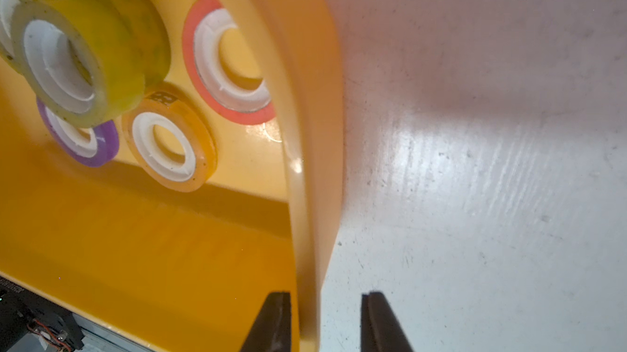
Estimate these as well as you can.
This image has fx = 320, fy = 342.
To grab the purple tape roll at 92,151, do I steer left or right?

Left.

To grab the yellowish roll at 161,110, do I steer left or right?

Left.

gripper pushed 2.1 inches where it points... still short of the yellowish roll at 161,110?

Yes.

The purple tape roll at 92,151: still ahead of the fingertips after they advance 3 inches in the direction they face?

Yes.

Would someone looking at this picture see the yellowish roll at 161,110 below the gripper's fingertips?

No.

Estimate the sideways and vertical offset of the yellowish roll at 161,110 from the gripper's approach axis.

3.5 inches left and 1.0 inches up.

